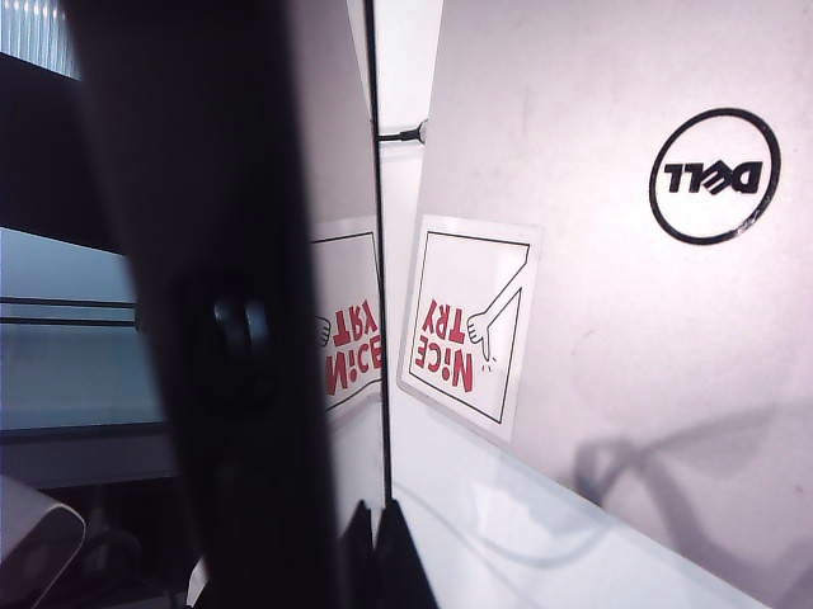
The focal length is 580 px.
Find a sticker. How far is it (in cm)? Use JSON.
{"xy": [475, 267], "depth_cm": 26.5}
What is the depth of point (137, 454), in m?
2.876
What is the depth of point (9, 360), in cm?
291.9
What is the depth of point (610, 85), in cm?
20.4
